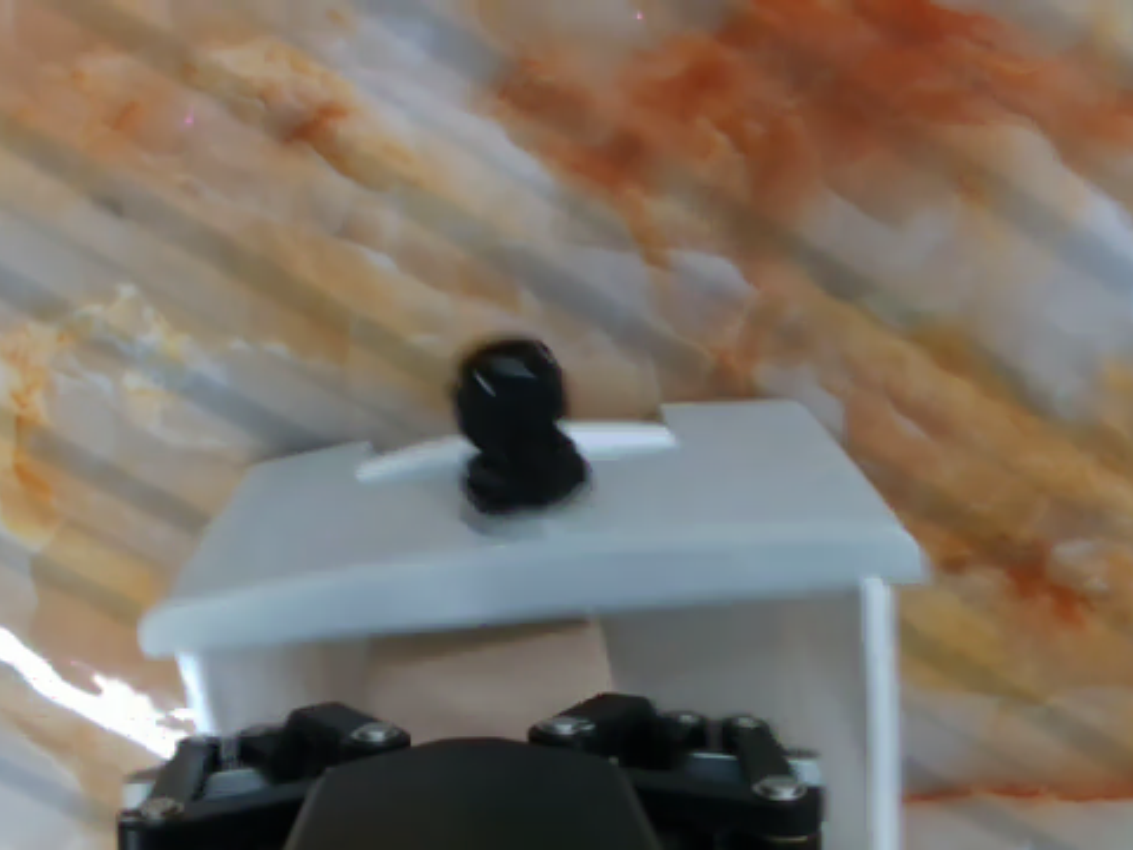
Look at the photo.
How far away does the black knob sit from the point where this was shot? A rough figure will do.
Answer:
It's about 0.23 meters away.
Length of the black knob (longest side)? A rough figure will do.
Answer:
My estimate is 0.04 meters.
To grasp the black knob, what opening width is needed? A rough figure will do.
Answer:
I'd estimate 0.02 meters.
